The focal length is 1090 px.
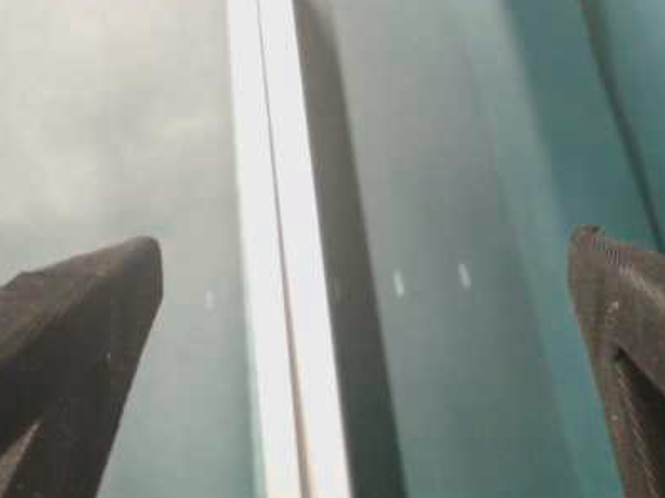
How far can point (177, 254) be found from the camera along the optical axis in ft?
1.627

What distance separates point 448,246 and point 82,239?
0.169 meters

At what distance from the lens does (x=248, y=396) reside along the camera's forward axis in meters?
0.455

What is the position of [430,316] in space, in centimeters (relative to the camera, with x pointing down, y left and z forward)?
(2.9, -4.3, 47.3)

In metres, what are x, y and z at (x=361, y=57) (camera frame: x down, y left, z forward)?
(-0.099, -0.015, 0.562)

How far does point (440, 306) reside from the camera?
1.561 ft

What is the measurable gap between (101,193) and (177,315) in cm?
8.0

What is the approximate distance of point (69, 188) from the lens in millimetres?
518

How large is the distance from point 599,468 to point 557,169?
151 mm

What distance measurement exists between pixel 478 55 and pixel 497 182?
0.083 metres

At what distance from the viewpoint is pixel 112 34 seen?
1.888 ft

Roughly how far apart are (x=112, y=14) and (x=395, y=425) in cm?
28.2

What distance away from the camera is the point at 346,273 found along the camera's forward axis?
48.7 cm

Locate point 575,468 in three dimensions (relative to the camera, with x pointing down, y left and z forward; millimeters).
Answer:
(87, -97, 432)

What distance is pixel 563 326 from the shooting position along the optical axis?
470mm

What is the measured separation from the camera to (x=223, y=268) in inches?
19.33

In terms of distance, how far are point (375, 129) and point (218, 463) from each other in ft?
0.611

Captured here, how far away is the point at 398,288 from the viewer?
48.2cm
